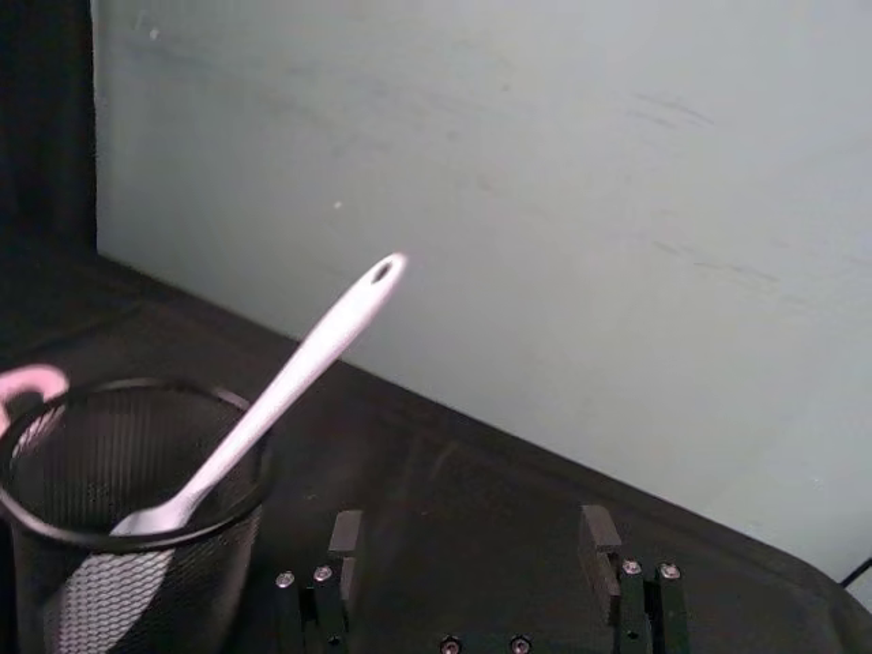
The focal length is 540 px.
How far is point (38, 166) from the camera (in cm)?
78.4
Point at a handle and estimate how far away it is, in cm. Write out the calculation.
Location: (352, 312)
Opposite edges: (180, 498), (403, 257)
Size in the image = √((403 − 180)² + (498 − 257)²) = 328 px
Physical size ≈ 13.1 cm
Depth = focal length × physical size ÷ size in the image = 540 × 13.1 ÷ 328 = 21.6 cm
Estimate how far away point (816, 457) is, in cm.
68.1
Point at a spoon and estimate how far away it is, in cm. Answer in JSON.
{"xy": [83, 612], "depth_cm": 17.0}
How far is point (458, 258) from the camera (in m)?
0.73
